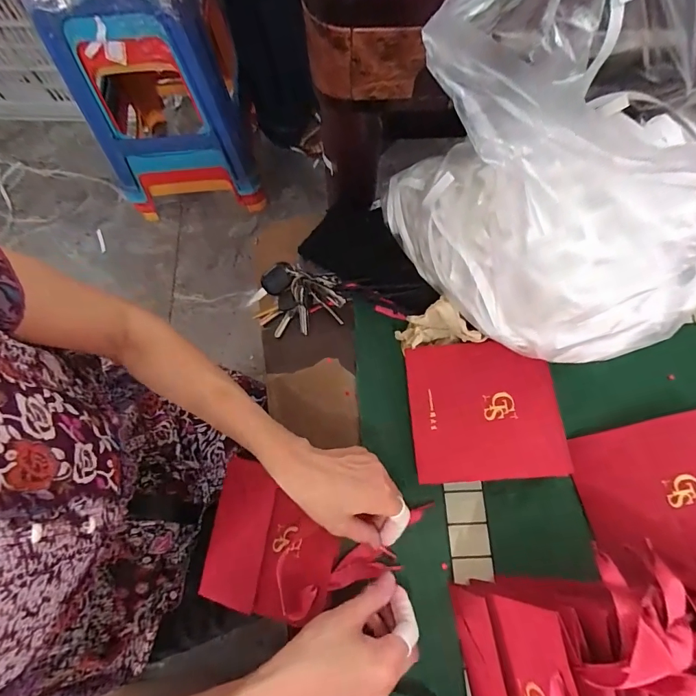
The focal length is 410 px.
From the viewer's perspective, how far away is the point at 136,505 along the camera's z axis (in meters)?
0.442

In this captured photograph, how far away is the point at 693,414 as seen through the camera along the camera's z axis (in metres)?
0.407

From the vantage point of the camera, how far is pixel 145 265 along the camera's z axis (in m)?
1.143

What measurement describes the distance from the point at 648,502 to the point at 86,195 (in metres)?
1.417

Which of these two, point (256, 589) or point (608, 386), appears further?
point (608, 386)

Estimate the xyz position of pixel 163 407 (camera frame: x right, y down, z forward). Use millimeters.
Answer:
(-236, 76, 515)

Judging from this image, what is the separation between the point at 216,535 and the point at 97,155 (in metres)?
1.218

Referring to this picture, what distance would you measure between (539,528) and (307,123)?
1.074 meters

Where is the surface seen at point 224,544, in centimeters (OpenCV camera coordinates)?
(-13.2, 20.9, 42.7)

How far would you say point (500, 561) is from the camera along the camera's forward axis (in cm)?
42.1

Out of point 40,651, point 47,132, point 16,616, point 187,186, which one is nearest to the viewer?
point 16,616

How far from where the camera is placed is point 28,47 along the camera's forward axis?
3.457 feet

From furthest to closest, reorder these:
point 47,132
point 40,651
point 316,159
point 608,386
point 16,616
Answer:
point 47,132 > point 316,159 > point 608,386 > point 40,651 > point 16,616

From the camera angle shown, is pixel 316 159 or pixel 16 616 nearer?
pixel 16 616

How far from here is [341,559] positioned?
40.0 cm

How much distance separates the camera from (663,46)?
13.94 inches

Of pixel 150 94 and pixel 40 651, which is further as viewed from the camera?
pixel 150 94

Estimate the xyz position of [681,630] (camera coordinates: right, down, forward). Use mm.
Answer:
(226, 192, 280)

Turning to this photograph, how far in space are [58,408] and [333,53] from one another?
375mm

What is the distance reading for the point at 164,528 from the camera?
0.446 m

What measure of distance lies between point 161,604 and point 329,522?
0.238 metres

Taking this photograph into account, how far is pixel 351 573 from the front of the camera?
39.6 centimetres

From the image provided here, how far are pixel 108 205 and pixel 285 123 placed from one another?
1.803 feet
